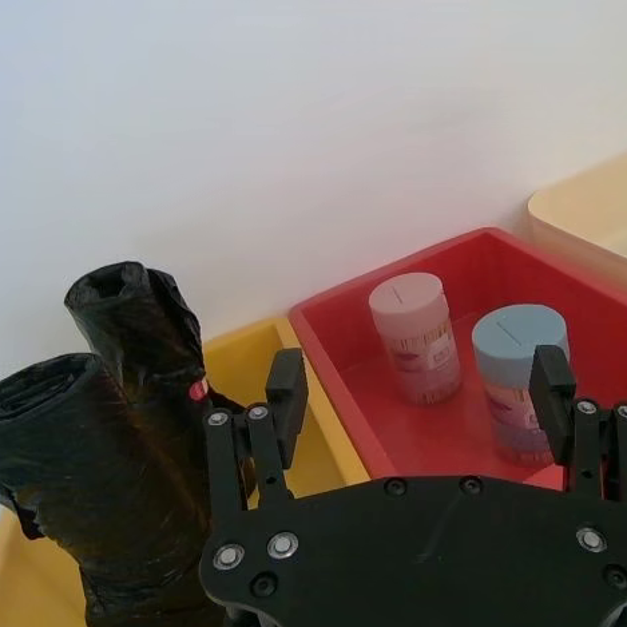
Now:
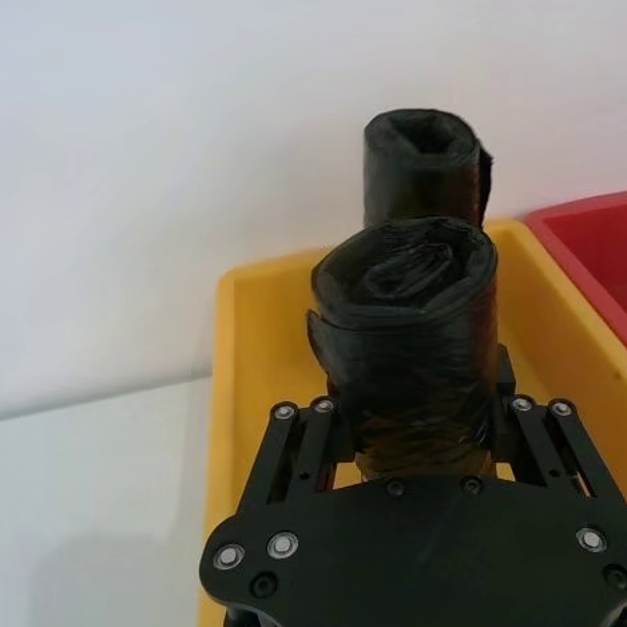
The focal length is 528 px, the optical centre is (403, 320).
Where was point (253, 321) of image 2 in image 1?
hidden
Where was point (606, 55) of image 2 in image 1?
[300, 178]
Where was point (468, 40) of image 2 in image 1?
[176, 194]
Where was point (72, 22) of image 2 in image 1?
out of view
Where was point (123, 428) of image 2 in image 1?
out of view
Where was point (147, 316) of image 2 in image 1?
out of view
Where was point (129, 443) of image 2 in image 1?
out of view
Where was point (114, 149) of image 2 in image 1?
out of view
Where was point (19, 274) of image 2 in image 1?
out of view
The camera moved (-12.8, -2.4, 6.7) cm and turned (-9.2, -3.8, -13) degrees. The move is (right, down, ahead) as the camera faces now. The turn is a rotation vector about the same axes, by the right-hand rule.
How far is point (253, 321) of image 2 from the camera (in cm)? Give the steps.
Match in image 1: hidden, so can't triangulate
Depth ~ 29.6 cm
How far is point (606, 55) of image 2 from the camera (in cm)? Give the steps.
Match in image 1: (300, 178)
Lens distortion: small
With the camera's turn undone = (300, 178) rotated by (9.2, 3.8, 13) degrees = (377, 67)
Shift in x = 377 - 606 = -229 px
Pixels from centre = 377 - 403 = -26 px
Depth = (focal length * move right - pixels from centre * move ahead) / shift = (528 * (-12.8) - (-26) * 6.7) / (-229) = (-6758.4 - (-174.2)) / (-229) = -6584.2 / (-229) = 28.8 cm
